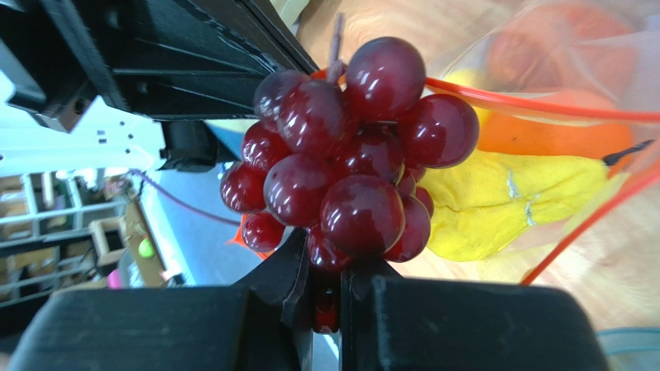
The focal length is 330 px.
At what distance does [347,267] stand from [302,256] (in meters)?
0.014

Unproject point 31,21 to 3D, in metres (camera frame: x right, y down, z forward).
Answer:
(-0.082, -0.045, 0.092)

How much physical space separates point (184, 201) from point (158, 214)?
0.207 metres

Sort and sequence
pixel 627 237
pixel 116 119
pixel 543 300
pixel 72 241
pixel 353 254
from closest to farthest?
1. pixel 543 300
2. pixel 353 254
3. pixel 627 237
4. pixel 116 119
5. pixel 72 241

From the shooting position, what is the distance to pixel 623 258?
0.764ft

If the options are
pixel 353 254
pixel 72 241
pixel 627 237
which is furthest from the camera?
pixel 72 241

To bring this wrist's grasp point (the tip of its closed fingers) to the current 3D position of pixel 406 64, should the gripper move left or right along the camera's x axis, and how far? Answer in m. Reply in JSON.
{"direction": "right", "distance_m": 0.021}

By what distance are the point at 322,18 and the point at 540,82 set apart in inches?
10.11

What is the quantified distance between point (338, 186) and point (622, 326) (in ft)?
0.924

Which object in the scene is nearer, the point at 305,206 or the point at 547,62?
the point at 305,206

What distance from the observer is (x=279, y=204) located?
90 mm

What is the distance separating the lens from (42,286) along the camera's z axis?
3897 millimetres

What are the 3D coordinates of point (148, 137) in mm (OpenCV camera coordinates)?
(-216, -57, 402)

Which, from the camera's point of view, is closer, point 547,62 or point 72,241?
point 547,62

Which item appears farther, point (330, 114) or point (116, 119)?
point (116, 119)

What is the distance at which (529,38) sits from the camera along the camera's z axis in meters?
0.256

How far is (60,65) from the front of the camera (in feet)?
0.344

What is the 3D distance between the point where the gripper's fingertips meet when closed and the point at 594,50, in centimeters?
23.3

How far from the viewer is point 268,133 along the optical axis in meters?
0.101

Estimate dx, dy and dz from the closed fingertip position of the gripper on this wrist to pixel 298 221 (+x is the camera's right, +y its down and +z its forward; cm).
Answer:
(-0.7, -0.7, -5.7)

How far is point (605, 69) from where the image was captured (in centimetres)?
22.7

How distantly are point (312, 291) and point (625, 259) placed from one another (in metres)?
0.257

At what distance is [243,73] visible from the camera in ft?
0.382

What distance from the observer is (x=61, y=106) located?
0.355 ft

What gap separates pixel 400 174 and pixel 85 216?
15.308 ft

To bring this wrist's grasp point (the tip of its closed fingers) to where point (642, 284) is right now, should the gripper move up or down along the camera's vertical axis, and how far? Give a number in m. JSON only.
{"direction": "down", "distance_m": 0.052}

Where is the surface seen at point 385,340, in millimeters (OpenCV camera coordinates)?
(6, 15, 32)
